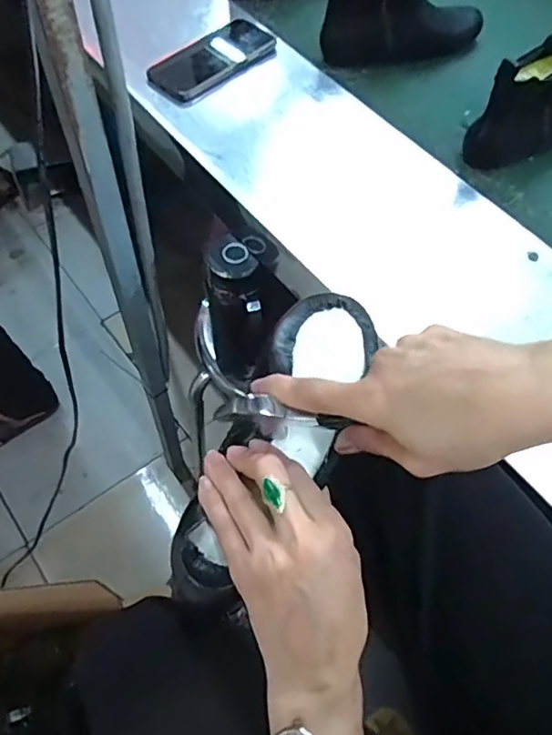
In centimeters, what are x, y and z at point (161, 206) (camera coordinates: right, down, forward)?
(-24.6, -34.8, 125.0)

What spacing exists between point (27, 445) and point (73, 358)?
0.220m

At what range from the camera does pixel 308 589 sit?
0.296 m

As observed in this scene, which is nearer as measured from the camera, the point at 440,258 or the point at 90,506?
the point at 440,258

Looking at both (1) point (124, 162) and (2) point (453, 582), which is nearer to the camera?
(2) point (453, 582)

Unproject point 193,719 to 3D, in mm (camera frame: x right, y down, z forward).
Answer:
(-114, 489, 806)

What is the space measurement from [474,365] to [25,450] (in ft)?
4.077

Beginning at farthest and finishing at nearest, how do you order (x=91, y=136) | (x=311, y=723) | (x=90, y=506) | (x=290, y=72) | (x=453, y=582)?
(x=90, y=506) → (x=290, y=72) → (x=91, y=136) → (x=453, y=582) → (x=311, y=723)

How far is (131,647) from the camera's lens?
0.842 m

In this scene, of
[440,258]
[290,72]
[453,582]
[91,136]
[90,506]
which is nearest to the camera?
[453,582]

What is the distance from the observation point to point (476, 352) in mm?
290

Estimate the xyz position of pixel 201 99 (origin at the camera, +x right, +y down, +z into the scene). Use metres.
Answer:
(-0.094, -0.339, 0.734)

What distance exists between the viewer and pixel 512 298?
24.30 inches

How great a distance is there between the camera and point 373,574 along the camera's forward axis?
20.09 inches

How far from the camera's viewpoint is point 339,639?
29.8 cm

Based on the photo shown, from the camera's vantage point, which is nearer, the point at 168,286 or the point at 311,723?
the point at 311,723

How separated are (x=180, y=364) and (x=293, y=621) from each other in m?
1.158

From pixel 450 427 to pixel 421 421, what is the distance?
14 millimetres

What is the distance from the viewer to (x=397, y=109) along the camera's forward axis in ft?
2.793

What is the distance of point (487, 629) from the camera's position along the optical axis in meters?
0.452

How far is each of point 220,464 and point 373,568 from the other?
0.730 feet

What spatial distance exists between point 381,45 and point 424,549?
687 mm

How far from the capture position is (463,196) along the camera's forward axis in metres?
0.671
